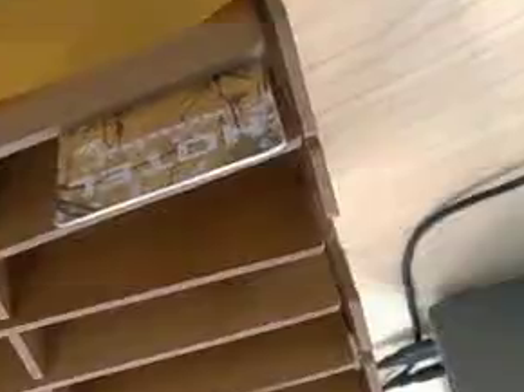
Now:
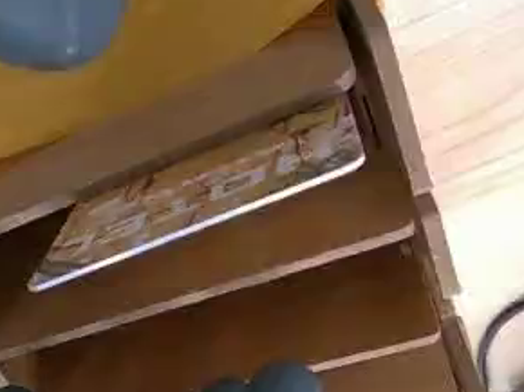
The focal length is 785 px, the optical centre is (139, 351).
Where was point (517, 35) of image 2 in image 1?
out of view
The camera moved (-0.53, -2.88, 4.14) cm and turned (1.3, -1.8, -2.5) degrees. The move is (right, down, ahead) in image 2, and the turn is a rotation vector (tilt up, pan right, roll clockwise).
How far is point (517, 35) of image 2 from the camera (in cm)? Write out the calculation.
In image 1: out of view, so can't triangulate
Depth by eye ≈ 21.8 cm
